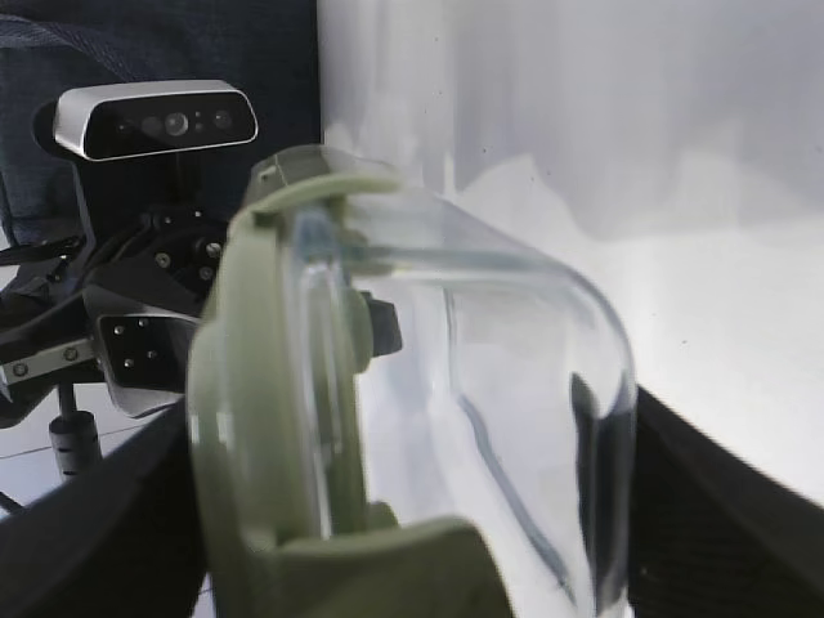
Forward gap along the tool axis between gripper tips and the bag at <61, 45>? 0.288 m
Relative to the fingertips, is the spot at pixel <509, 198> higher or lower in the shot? Higher
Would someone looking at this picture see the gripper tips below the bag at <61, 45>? Yes
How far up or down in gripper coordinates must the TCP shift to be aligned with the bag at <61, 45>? Up by 0.048 m
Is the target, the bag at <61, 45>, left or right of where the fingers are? Left
